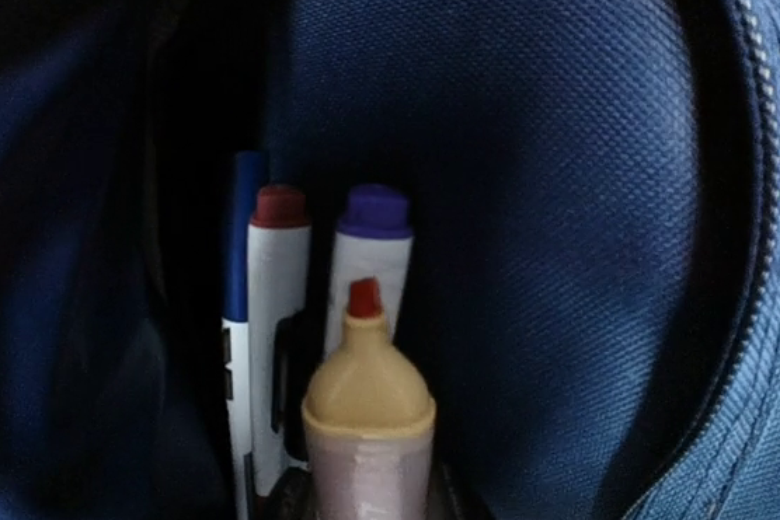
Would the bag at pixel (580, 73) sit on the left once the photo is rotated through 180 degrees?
yes
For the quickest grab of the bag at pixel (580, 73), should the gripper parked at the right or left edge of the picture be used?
right
